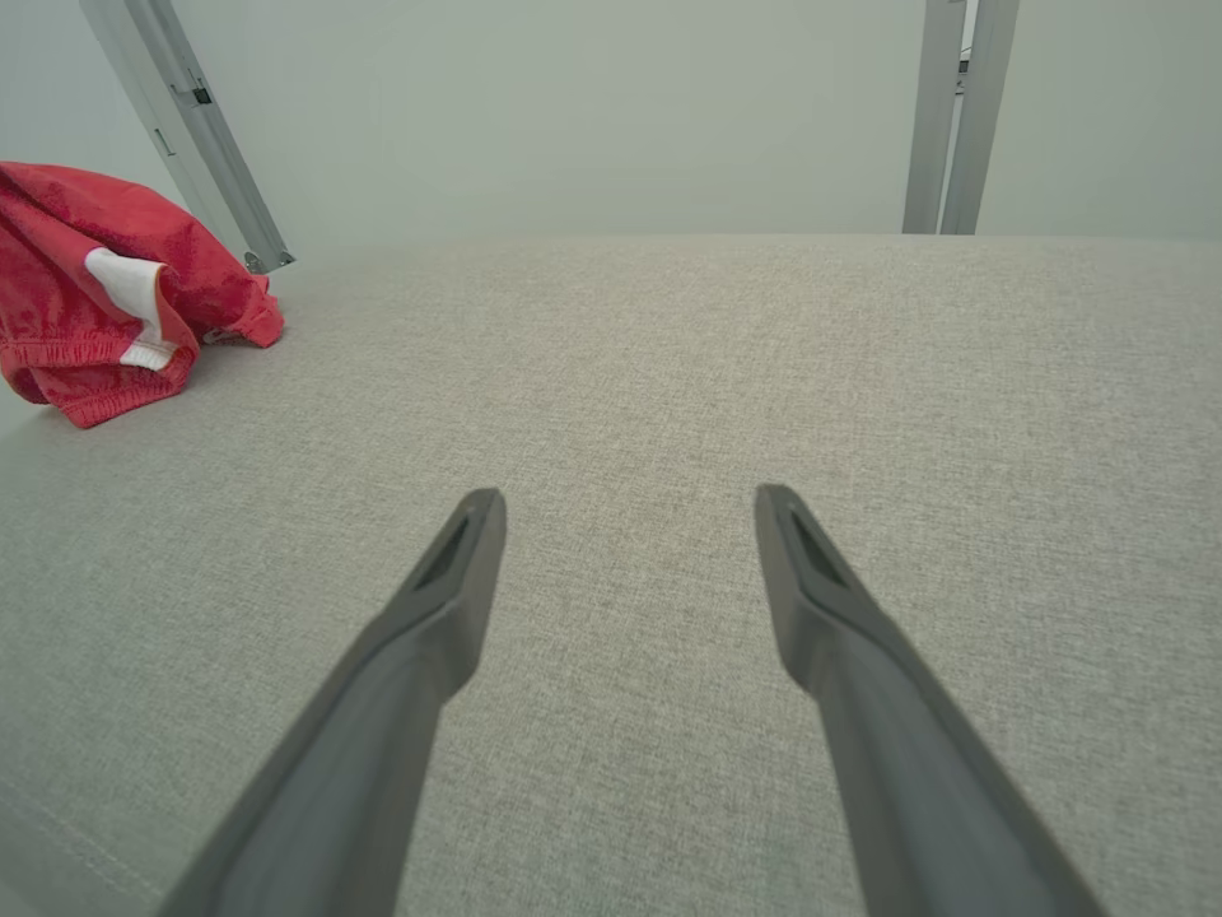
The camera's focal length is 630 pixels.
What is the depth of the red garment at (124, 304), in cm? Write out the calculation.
True size ≈ 14.6 cm
Edges: (72, 168), (160, 397)
Apparent size = √((160 − 72)² + (397 − 168)²) = 245 px
Depth = focal length × true size ÷ apparent size = 630 × 14.6 ÷ 245 = 37.5 cm
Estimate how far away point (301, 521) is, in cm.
28.2
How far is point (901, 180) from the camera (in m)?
0.66
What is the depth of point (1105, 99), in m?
0.55
